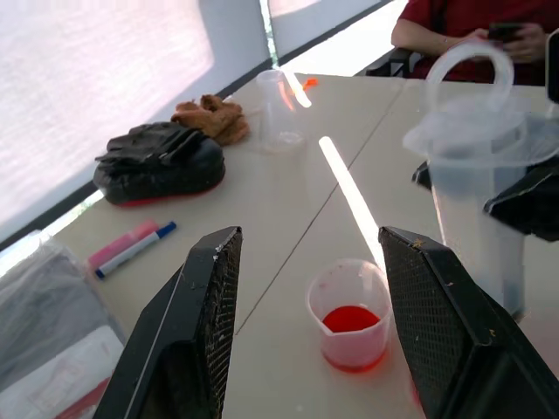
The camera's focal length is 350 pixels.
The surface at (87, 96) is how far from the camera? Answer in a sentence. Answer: From the viewpoint of this photo, the surface at (87, 96) is 764 mm away.
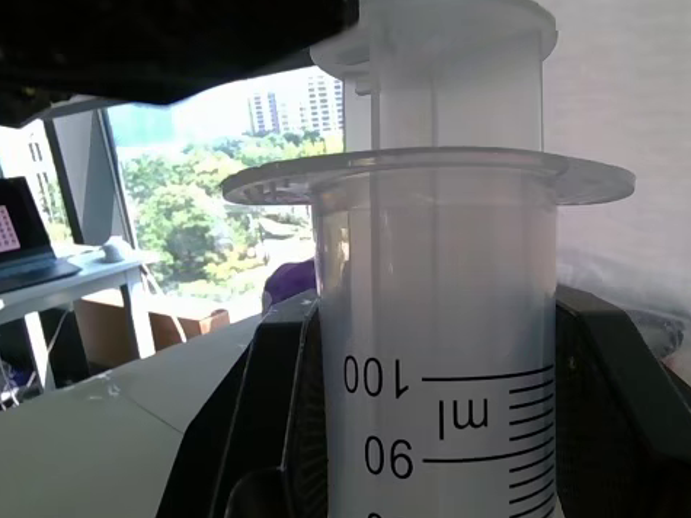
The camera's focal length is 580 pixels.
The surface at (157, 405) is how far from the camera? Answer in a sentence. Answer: From the viewpoint of this photo, the surface at (157, 405) is 547 mm away.
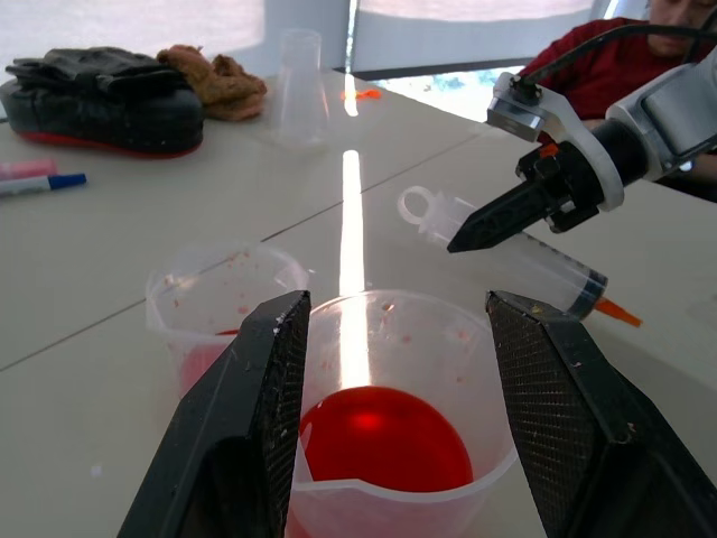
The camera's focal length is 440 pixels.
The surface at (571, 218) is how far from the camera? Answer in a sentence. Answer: From the viewpoint of this photo, the surface at (571, 218) is 307 mm away.
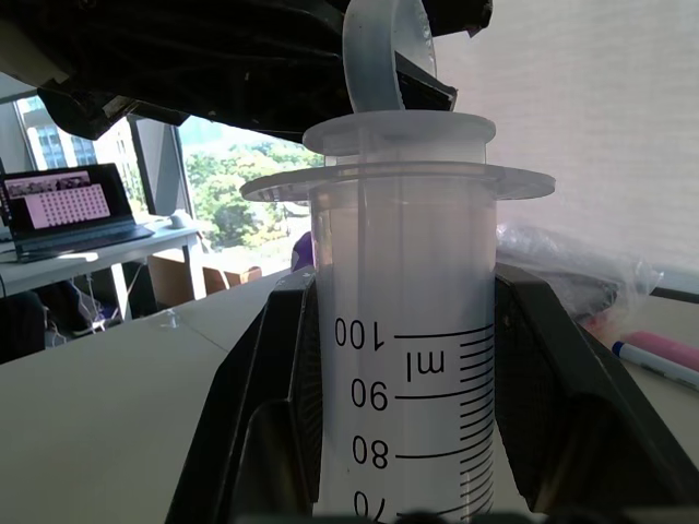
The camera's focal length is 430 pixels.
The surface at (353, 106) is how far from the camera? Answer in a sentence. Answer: From the viewpoint of this photo, the surface at (353, 106) is 81 mm away.
